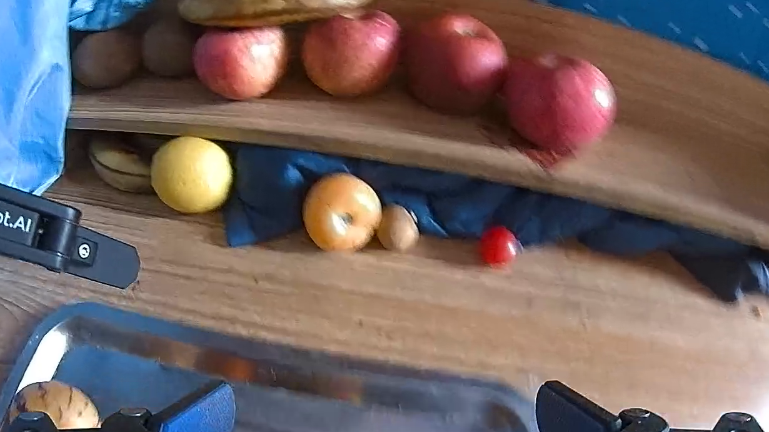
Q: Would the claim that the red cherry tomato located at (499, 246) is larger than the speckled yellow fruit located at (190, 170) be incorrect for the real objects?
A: Yes.
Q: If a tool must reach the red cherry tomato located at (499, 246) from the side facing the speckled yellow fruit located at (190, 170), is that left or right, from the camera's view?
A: Left.
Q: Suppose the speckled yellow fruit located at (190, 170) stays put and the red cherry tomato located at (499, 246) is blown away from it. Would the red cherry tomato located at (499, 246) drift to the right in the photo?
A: Yes.
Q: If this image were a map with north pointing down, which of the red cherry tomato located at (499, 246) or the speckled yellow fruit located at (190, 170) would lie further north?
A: The red cherry tomato.
